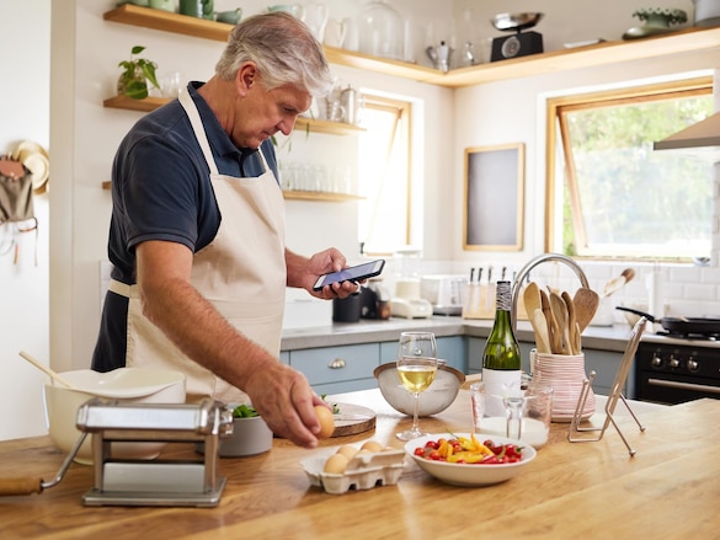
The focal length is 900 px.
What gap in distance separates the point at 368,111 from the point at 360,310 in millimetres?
1346

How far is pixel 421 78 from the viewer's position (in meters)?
5.48

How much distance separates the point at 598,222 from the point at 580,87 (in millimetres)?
803

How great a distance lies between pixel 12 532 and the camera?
53.8 inches

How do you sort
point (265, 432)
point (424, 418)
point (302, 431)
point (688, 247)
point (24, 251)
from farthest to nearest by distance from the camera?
point (24, 251) > point (688, 247) > point (424, 418) > point (265, 432) > point (302, 431)

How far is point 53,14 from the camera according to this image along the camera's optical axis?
4.10 meters

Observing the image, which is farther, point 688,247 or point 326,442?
point 688,247

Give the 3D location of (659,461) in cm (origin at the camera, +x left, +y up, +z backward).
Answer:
(-63, -41, -190)

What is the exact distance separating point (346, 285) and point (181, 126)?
24.2 inches

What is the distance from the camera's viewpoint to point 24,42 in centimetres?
578

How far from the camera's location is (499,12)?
5.60 metres

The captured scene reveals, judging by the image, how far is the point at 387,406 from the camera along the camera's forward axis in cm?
243

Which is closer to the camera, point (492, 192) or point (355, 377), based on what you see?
point (355, 377)

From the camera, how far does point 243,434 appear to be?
6.04 ft

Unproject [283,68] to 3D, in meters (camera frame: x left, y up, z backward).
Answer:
(0.19, 0.51, -2.25)

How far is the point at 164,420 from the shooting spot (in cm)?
146

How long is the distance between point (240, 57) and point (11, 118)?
3.98m

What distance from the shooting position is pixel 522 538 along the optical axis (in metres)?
1.40

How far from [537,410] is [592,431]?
0.31 meters

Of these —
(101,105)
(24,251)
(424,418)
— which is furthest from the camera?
(24,251)

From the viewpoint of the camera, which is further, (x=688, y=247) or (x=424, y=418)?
(x=688, y=247)

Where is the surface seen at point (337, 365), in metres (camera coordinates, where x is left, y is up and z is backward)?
(0.11, -0.46, -4.32)

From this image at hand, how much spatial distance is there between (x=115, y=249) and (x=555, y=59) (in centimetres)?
321
